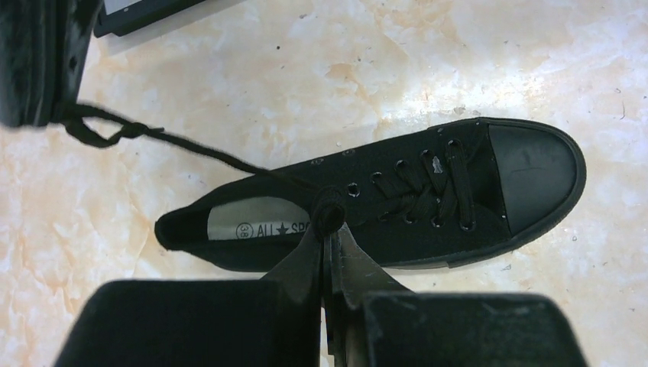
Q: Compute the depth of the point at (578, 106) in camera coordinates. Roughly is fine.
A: Roughly 9 inches
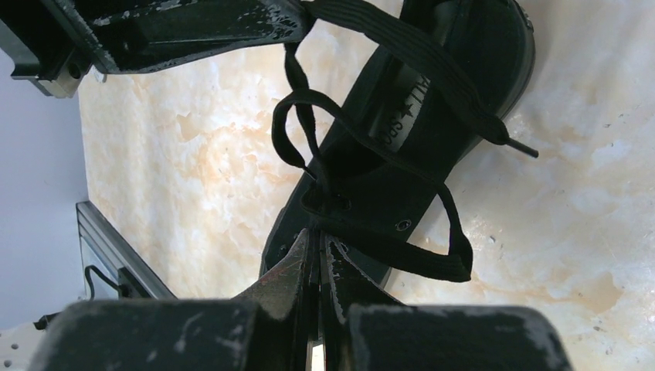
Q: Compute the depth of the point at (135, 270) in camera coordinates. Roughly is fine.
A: Roughly 21 inches
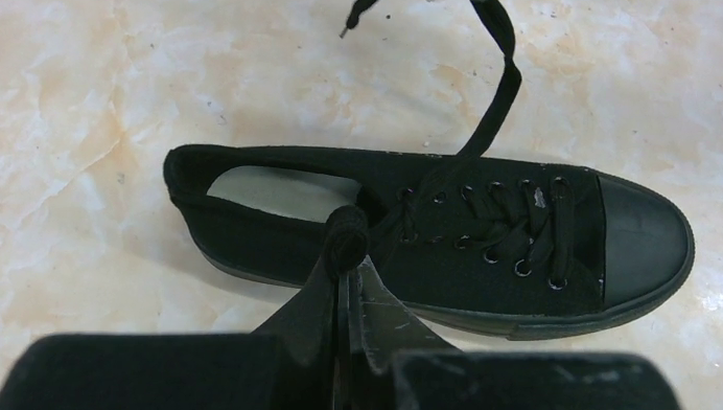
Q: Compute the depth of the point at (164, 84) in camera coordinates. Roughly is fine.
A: Roughly 11 inches
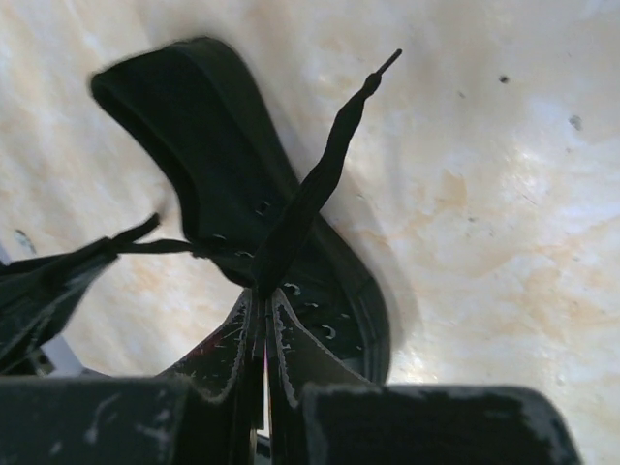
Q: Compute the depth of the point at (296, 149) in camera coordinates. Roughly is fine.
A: Roughly 10 inches
